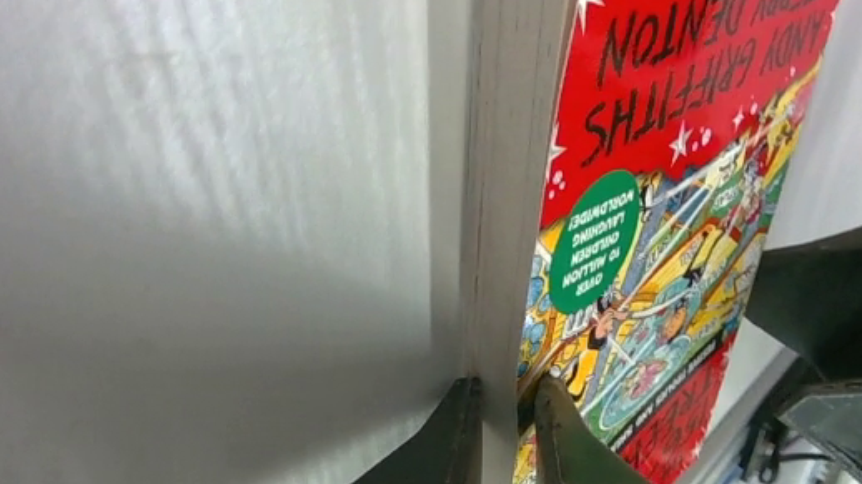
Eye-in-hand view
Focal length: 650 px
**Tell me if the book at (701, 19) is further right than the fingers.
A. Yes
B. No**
A

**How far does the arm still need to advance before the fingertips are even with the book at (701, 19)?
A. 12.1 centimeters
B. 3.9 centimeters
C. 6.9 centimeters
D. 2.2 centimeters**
B

